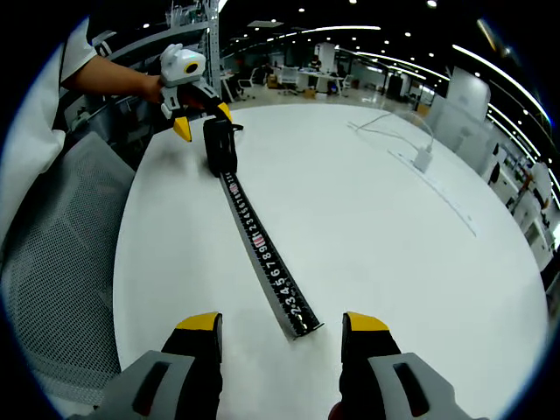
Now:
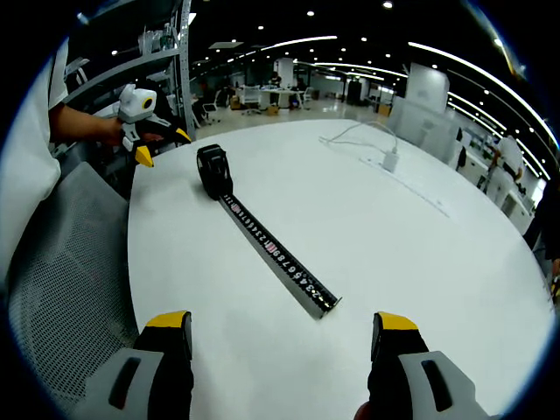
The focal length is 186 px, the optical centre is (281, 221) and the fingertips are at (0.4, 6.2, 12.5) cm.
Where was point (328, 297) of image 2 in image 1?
[309, 317]
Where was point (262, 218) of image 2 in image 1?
[259, 204]
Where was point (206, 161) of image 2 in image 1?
[210, 134]
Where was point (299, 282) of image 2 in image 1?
[279, 290]
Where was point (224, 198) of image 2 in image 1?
[225, 175]
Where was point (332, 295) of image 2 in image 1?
[315, 316]
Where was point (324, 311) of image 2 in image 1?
[298, 333]
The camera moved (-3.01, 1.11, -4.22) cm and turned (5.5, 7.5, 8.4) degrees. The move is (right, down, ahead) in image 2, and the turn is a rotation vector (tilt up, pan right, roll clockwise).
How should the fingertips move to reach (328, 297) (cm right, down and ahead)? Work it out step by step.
In image 1: (309, 317)
Lens distortion: small
Without the rotation = (309, 317) rotated by (-5.5, -7.5, -8.4) degrees = (301, 335)
Disparity in y = 335 - 297 = 38 px
Pixels from centre = 335 - 221 = 114 px
Depth = (focal length * move down - pixels from centre * move ahead) / disparity = (186 * 1.11 - 114 * (-4.22)) / 38 = (206.46 - (-481.08)) / 38 = 687.54 / 38 = 18.1 cm
Right of the camera ~ 5.0 cm
Down from the camera ~ 8.0 cm
Offset = (right, down, depth) - fingertips = (5.0, 8.0, 18.1) - (0.4, 6.2, 12.5) = (4.6, 1.8, 5.6) cm
Between the fingers? no
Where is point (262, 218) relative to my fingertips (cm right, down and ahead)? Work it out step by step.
In image 1: (259, 204)
Lens distortion: small
Without the rotation = (259, 204) rotated by (-5.5, -7.5, -8.4) degrees = (233, 227)
Disparity in x = 233 - 262 = -29 px
Pixels from centre = 233 - 281 = -48 px
Depth = (focal length * move right - pixels from centre * move ahead) / disparity = (186 * (-3.01) - (-48) * (-4.22)) / (-29) = (-559.86 - 202.56) / (-29) = -762.42 / (-29) = 26.3 cm
Right of the camera = (x - centre x) * depth / focal length = (262 - 281) * 26.3 / 186 = -2.7 cm
Down from the camera = (y - centre y) * depth / focal length = (218 - 221) * 26.3 / 186 = -0.4 cm
Offset = (right, down, depth) - fingertips = (-2.7, -0.4, 26.3) - (0.4, 6.2, 12.5) = (-3.1, -6.6, 13.8) cm
Between the fingers? no
